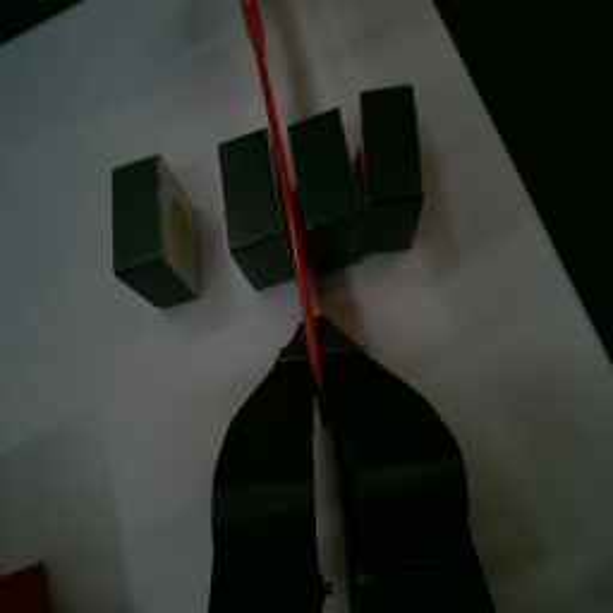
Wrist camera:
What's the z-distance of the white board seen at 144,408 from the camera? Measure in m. around 0.161 meters
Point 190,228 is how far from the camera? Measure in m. around 0.161 meters
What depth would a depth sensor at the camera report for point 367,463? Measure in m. around 0.076 meters
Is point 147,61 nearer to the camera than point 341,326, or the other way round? point 341,326
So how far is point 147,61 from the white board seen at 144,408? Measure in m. around 0.130 meters
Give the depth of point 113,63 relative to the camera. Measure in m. around 0.187 meters
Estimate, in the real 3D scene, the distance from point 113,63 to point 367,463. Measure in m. around 0.198 meters
